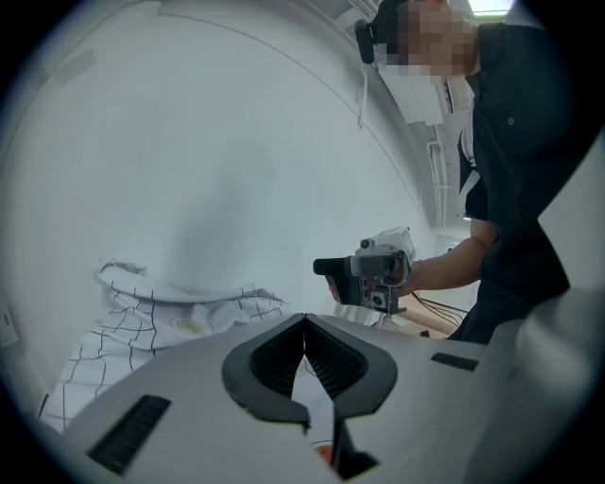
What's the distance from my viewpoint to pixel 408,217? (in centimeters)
205 cm.
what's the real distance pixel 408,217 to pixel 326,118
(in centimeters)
211 cm.
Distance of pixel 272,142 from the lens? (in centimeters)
58 cm.
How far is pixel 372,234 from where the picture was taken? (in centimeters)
126 cm.
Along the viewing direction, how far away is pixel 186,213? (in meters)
0.43 m.
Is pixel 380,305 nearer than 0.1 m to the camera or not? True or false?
False.
